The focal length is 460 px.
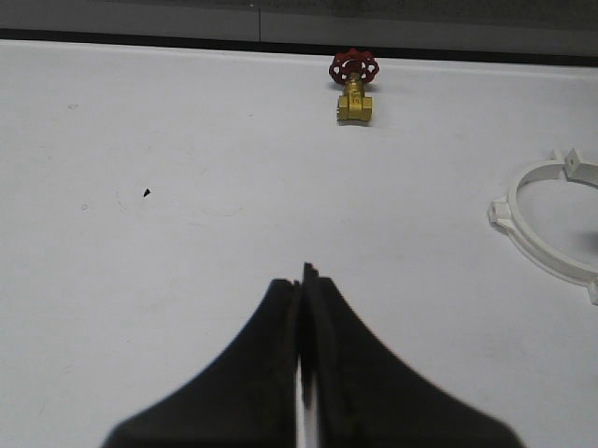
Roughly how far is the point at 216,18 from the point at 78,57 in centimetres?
16.6

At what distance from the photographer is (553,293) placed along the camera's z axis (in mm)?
353

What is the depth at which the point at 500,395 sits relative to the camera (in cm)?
30.4

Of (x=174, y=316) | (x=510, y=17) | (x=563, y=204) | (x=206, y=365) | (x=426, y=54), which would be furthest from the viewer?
(x=426, y=54)

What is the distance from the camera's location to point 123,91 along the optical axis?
0.498 meters

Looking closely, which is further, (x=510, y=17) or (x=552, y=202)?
(x=510, y=17)

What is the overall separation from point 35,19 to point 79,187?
0.272 m

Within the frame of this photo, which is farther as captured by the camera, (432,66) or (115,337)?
(432,66)

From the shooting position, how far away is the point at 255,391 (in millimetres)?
69

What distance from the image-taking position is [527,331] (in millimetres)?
333

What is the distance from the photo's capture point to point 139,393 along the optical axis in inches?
11.72

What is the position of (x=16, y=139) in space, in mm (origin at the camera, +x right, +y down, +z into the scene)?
(-272, -61, 443)

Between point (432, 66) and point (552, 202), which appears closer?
point (552, 202)

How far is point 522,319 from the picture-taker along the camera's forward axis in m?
0.339

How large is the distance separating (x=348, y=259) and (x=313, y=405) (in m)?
0.292

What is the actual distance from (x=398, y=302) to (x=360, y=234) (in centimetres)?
6.7

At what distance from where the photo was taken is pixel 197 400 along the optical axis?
66 mm

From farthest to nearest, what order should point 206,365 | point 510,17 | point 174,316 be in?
point 510,17 > point 174,316 > point 206,365

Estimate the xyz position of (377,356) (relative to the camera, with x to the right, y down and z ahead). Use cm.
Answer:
(1.4, 2.7, 8.1)

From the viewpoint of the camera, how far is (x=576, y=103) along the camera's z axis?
0.504 metres

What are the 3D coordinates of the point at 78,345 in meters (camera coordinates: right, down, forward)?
(-0.152, 0.098, 0.317)

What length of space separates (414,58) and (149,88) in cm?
31.2

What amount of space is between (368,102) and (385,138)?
0.132 ft
